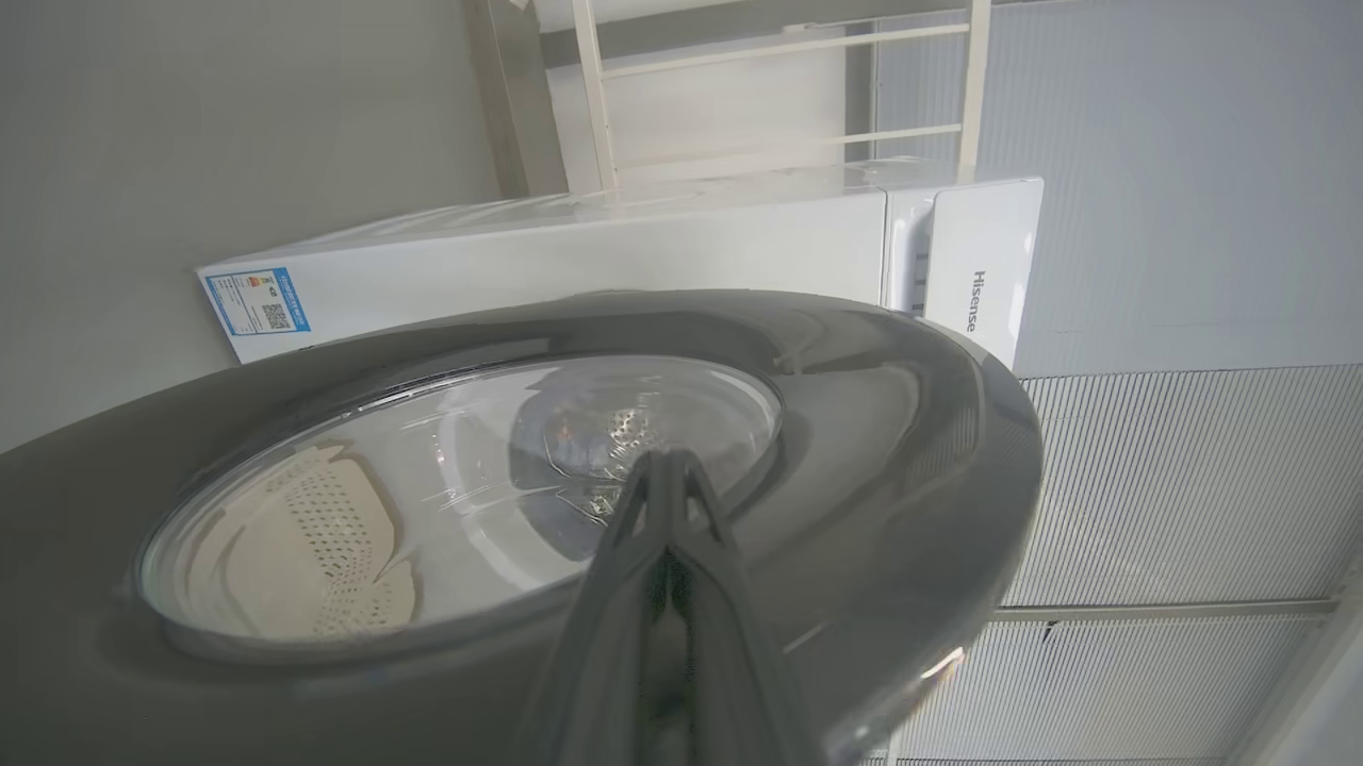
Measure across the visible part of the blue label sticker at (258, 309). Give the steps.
Actual span ≈ 6.7 cm
Edges: (254, 270), (261, 333)
Apparent span = sqrt((261 - 254)^2 + (333 - 270)^2) = 63 px
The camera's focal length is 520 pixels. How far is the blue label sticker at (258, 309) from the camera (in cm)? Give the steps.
Depth = focal length * actual span / apparent span = 520 * 6.7 / 63 = 55.3 cm
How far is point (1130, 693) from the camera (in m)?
1.282
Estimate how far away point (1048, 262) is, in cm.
105.4
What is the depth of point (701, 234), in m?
0.402
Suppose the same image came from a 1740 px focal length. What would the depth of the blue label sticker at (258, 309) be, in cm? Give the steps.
Depth = focal length * actual span / apparent span = 1740 * 6.7 / 63 = 185.0 cm
